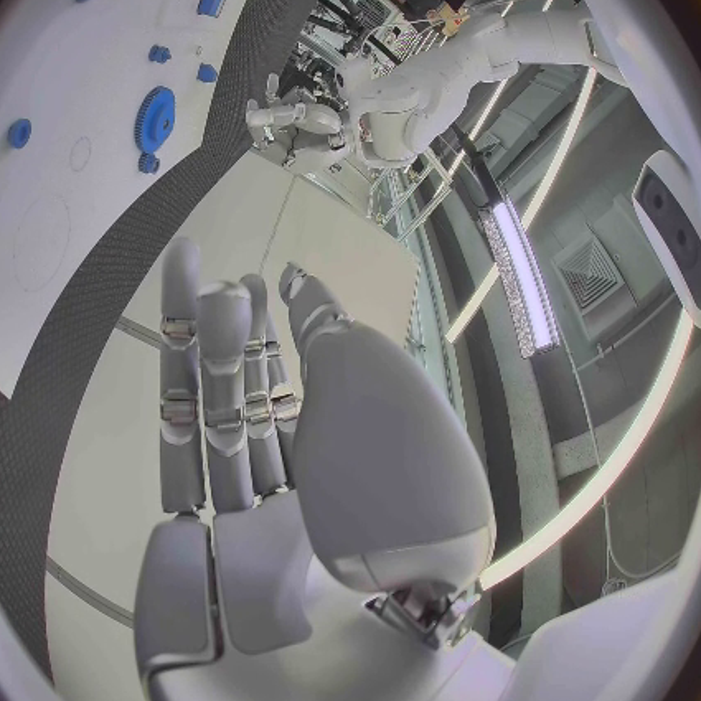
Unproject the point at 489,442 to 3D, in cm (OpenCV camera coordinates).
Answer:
(134.2, 69.5, 186.1)

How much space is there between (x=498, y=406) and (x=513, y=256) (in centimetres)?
175.6

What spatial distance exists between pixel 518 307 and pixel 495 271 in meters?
1.244

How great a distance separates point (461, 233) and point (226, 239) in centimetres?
280.6

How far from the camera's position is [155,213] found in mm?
227

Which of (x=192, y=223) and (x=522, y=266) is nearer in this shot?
(x=522, y=266)

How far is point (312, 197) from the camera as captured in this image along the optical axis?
1.183 metres

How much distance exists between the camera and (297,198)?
116.1 cm

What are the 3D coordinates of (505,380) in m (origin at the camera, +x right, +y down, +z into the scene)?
(1.465, 0.215, 1.830)

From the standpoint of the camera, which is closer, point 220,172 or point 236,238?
point 220,172

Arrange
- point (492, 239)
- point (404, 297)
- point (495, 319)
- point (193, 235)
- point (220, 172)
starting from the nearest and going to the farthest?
point (220, 172)
point (492, 239)
point (193, 235)
point (404, 297)
point (495, 319)

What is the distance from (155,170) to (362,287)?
116.6 centimetres

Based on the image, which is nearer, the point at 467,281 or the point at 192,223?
the point at 192,223

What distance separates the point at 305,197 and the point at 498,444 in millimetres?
2233

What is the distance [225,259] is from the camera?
1029 mm

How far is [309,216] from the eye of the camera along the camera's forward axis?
3.879 ft

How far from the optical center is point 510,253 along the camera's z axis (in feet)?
1.706

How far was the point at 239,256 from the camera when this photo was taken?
1062 millimetres

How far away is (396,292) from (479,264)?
5.445ft

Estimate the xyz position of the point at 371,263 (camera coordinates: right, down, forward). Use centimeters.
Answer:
(13.2, -41.7, 129.7)

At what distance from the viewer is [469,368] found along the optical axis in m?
2.182

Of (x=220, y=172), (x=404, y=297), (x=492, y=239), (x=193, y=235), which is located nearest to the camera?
(x=220, y=172)

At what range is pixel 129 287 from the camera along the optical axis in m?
0.219
